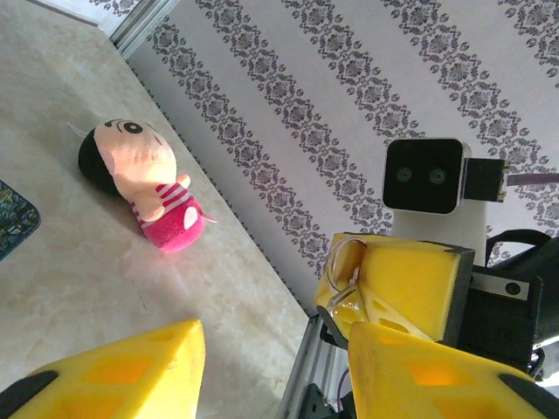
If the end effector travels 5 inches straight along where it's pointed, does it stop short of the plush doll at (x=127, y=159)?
yes
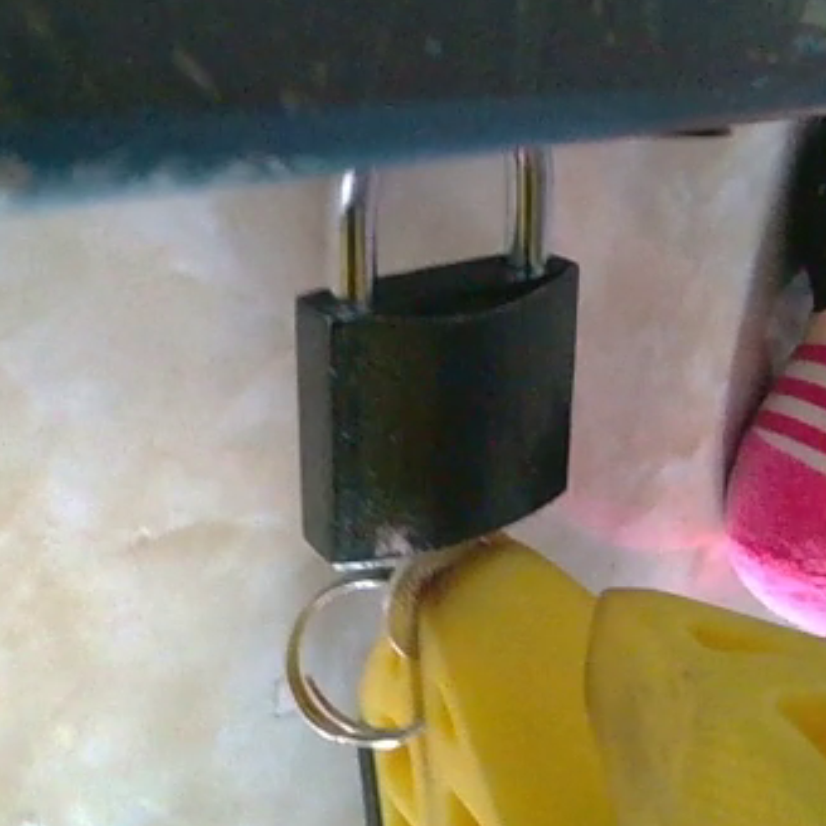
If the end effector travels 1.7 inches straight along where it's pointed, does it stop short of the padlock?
no
